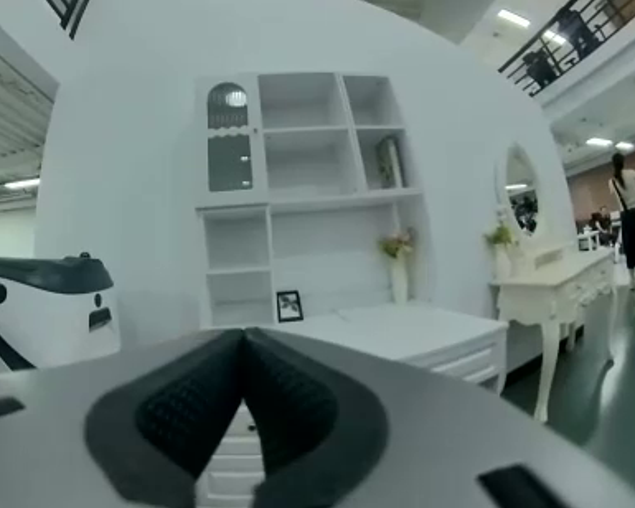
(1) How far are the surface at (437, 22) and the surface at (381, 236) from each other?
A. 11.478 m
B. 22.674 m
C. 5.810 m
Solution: C
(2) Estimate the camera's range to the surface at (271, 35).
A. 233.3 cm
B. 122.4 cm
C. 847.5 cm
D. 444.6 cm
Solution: B
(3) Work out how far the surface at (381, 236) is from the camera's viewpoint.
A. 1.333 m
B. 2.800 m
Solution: A
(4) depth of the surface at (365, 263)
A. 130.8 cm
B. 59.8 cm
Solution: A
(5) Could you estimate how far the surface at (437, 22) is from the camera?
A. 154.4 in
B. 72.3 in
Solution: A
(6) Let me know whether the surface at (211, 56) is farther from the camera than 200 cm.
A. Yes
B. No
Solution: B
